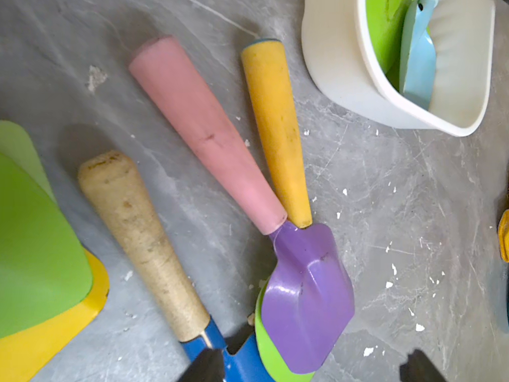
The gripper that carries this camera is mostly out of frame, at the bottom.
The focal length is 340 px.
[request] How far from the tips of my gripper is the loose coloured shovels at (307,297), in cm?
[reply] 10.0 cm
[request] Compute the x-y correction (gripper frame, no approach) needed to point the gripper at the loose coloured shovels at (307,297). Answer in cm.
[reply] 0.2 cm right; 5.8 cm down
